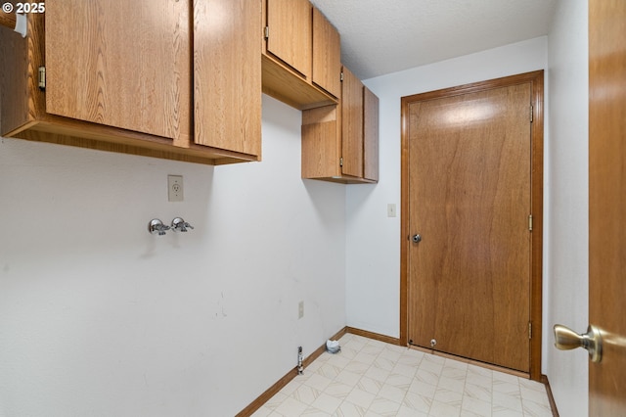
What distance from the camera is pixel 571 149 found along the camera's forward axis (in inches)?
54.2

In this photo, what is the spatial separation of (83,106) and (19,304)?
63 cm

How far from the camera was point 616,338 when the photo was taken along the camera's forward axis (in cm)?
51

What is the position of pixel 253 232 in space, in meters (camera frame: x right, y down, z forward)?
(-0.35, 0.14, 1.74)

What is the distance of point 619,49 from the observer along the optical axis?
501 mm

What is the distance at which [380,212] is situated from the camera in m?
2.63

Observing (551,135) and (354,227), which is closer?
(551,135)

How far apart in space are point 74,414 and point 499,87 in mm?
2922

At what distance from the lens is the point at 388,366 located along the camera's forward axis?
2201mm

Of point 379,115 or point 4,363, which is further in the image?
point 379,115

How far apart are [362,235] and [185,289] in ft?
5.71

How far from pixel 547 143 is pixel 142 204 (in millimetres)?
2455

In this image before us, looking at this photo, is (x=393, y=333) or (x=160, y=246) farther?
(x=393, y=333)

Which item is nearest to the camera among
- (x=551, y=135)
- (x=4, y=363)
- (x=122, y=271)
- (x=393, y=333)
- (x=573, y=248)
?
(x=4, y=363)

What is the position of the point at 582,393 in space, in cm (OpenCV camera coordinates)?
(107, 73, 116)

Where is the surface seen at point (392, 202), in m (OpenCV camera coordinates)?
(0.70, -0.06, 2.57)

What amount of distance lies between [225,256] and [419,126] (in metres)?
1.87

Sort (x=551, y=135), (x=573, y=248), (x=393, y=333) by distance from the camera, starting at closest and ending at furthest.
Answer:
(x=573, y=248), (x=551, y=135), (x=393, y=333)

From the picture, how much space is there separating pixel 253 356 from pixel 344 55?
221 cm

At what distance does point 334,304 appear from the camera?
103 inches

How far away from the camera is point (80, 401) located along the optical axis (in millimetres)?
992

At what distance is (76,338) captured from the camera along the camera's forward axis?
3.22 feet

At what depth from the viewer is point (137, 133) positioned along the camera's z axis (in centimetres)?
86
